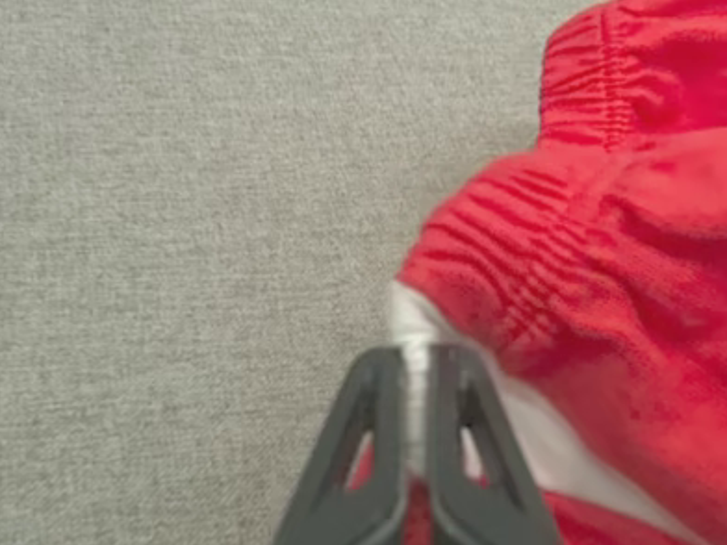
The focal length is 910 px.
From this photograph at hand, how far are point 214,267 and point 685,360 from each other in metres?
0.112

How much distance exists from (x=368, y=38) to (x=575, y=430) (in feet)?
0.611

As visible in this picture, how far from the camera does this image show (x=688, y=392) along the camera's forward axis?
110 millimetres

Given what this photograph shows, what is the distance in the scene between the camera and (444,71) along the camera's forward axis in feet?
0.871

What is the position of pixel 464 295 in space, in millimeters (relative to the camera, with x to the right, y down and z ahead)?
(12, 3, 107)

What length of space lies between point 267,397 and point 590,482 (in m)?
0.078

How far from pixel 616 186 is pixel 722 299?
1.9 cm

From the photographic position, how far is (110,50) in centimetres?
24.7

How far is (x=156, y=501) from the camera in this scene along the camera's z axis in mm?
157

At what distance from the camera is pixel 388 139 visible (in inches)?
9.34

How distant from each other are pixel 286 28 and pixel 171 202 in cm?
8.4

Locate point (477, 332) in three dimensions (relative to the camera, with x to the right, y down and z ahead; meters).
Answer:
(0.014, 0.007, 0.109)

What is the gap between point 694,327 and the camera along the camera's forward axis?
10.9 centimetres

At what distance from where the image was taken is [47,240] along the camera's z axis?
194 millimetres

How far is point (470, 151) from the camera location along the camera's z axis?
24.0 centimetres

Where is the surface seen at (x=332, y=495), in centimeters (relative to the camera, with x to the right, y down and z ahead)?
(-0.3, 2.1, 8.2)

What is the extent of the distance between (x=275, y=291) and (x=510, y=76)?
11.6cm

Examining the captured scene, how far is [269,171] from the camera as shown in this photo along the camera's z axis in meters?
0.221
